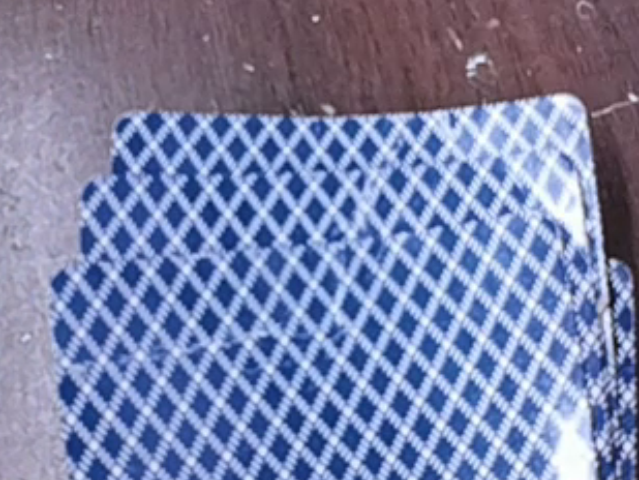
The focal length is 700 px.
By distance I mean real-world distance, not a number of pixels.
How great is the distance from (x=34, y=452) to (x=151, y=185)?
53mm

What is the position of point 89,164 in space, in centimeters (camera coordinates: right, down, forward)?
(-3.7, -1.2, 10.9)

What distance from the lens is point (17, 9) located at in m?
0.12

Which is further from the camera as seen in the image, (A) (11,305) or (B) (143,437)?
(A) (11,305)

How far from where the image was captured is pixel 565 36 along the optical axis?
4.19 inches

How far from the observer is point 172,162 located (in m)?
0.08

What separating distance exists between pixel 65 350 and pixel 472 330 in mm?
44

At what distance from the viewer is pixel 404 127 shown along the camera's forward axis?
80 mm

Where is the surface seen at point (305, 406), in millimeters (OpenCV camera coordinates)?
(-2, 17, 72)

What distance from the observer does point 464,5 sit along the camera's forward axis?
0.356 feet

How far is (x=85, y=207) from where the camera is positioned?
0.08 m

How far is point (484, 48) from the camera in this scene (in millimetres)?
107

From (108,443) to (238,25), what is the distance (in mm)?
70

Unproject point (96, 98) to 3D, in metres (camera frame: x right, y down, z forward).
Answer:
(-0.037, -0.023, 0.111)

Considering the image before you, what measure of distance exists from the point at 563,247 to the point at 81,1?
0.09 metres

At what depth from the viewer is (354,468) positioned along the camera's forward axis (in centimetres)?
7.1

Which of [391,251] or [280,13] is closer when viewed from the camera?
[391,251]

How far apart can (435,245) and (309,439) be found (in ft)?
0.08

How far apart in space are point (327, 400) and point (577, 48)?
0.07 m

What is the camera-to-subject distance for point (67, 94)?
0.365 ft

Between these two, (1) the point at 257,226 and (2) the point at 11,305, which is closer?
(1) the point at 257,226
